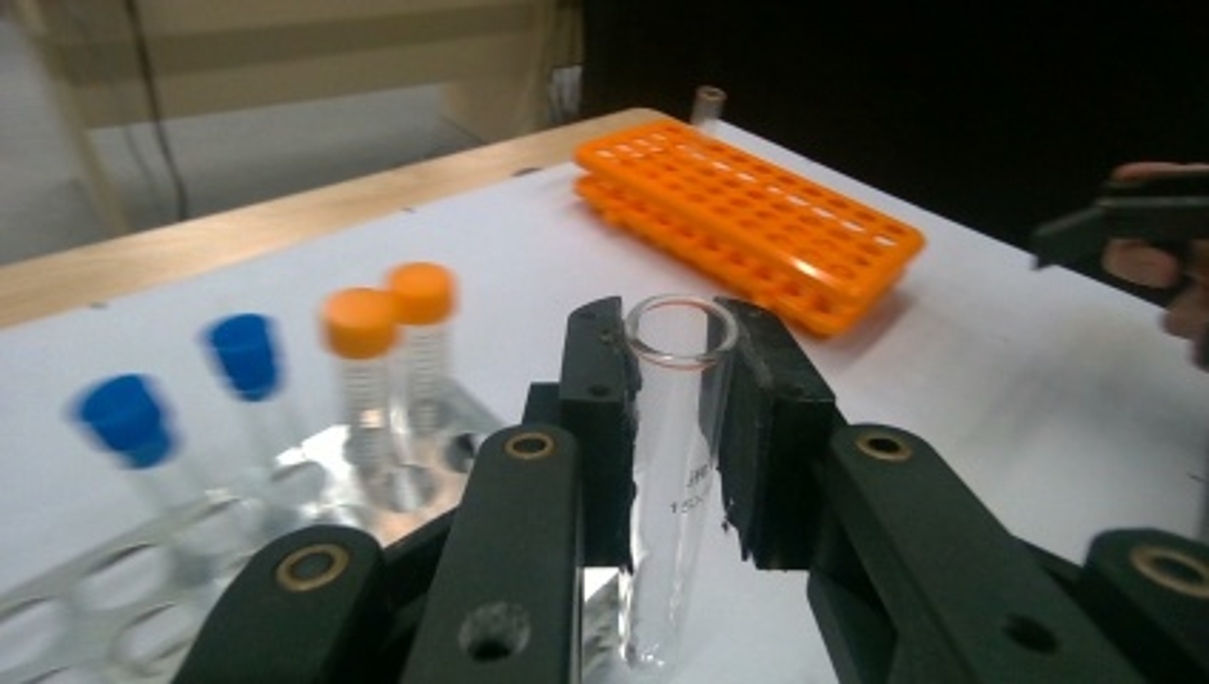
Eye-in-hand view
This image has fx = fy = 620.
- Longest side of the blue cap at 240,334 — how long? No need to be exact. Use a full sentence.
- The physical length of the blue cap at 240,334 comes to roughly 2cm.
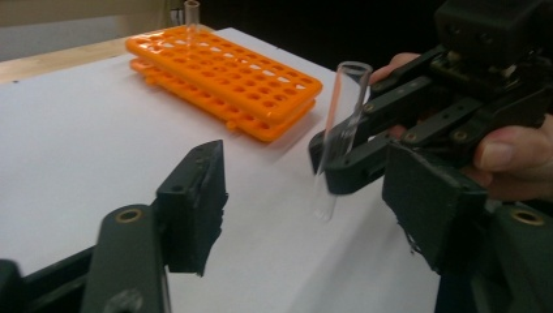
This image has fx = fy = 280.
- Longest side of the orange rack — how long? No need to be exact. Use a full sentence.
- The physical length of the orange rack comes to roughly 25cm.
